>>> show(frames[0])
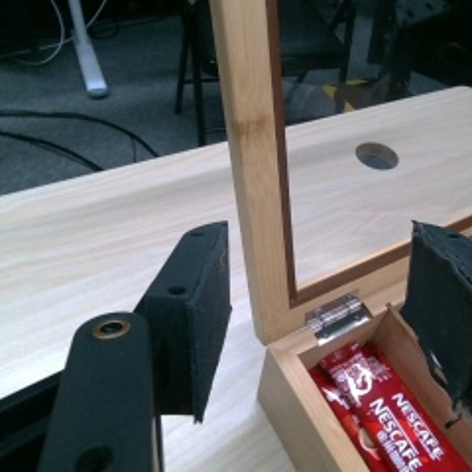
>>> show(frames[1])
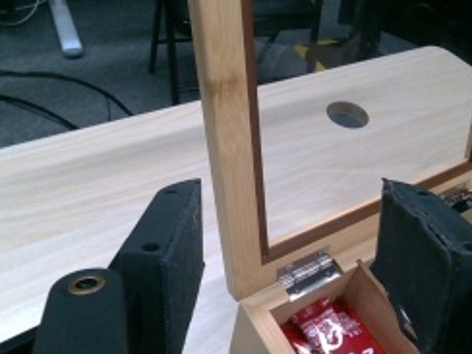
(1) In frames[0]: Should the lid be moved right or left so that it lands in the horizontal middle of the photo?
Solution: left
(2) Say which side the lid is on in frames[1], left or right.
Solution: right
